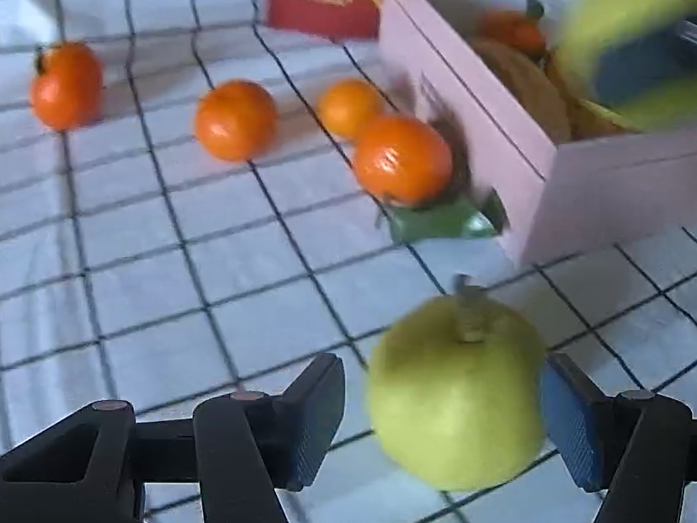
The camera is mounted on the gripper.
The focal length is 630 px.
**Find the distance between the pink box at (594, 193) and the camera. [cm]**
around 27.0 centimeters

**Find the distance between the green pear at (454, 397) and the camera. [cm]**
around 16.8 centimeters

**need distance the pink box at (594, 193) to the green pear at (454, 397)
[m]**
around 0.134 meters

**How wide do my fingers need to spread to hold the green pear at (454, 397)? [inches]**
around 2.2 inches

